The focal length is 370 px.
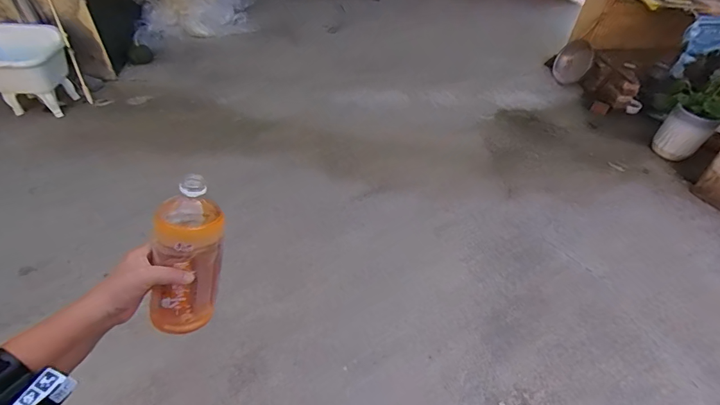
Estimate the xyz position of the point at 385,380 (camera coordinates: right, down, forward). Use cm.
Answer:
(9.0, 61.9, 129.2)

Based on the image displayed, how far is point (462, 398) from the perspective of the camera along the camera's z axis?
128.0 cm

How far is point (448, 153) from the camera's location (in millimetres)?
2229

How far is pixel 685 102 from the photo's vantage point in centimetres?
219.5

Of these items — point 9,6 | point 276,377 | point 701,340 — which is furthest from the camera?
point 9,6

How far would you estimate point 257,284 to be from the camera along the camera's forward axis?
1.611m

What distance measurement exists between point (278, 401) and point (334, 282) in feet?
1.675

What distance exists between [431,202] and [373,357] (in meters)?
0.900

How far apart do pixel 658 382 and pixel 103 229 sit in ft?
7.727

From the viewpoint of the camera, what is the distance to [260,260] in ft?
5.552

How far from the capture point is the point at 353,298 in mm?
1554

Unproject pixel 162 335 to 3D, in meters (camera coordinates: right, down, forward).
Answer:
(-0.735, 0.493, 1.384)

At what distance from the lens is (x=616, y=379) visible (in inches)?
53.44

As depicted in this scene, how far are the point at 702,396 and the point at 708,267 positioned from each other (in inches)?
26.28

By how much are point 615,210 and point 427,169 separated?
1024 mm

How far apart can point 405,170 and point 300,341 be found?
3.586 ft

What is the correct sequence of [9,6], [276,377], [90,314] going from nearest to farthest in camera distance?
1. [90,314]
2. [276,377]
3. [9,6]

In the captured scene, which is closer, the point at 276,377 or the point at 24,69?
the point at 276,377

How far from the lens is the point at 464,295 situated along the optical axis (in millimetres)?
1578

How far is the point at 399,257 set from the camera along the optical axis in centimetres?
171.3

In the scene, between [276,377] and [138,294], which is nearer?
[138,294]

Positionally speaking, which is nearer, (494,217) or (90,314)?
(90,314)

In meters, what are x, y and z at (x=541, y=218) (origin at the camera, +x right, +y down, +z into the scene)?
(0.940, 0.083, 1.925)
